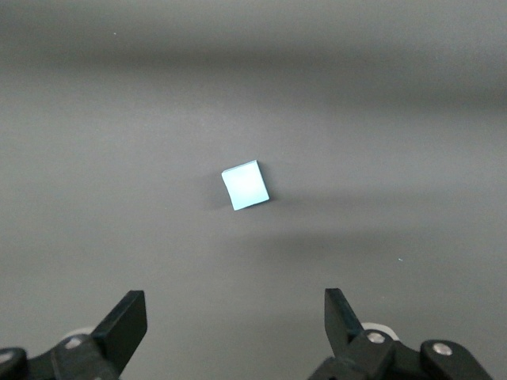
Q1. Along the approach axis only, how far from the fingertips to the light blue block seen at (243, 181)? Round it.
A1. 32cm

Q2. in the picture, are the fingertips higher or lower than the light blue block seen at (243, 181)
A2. lower

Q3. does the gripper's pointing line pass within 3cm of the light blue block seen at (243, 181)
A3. nope

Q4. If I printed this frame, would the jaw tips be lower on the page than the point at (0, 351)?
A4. nope

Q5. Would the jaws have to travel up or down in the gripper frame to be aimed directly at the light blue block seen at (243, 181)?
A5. up

